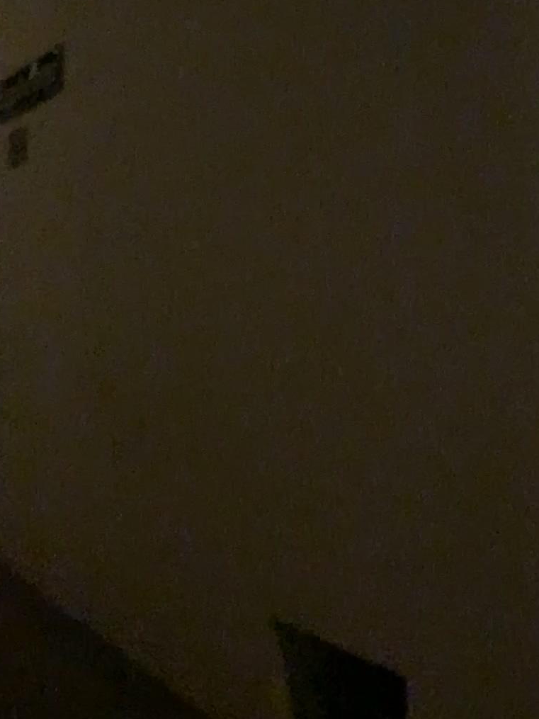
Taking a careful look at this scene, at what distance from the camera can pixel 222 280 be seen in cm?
364

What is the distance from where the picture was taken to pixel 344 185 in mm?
3048

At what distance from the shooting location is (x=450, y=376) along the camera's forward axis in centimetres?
267

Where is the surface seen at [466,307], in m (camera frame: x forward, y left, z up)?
(2.62, -0.44, 0.12)

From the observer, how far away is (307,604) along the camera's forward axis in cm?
325

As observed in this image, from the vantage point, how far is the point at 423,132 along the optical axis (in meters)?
2.75

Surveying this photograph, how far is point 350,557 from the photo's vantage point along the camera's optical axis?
3.05 meters

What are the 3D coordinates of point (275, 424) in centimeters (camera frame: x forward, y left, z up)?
(337, -2, -19)

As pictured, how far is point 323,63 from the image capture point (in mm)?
3135

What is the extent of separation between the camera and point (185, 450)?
3.87 meters

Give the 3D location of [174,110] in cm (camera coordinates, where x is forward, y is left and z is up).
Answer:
(397, 33, 87)

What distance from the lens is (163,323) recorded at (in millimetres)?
4006
